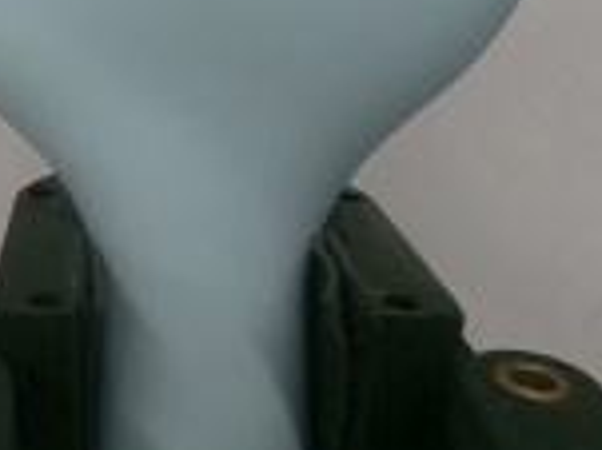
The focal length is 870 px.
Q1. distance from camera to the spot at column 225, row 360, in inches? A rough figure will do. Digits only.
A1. 3

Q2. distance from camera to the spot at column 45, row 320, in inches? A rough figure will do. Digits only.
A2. 3

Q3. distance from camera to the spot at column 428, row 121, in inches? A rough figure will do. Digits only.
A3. 8

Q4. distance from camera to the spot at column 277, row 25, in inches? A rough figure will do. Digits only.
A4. 3

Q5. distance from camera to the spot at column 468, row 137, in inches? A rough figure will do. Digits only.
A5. 8

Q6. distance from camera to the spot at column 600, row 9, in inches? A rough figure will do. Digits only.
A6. 8

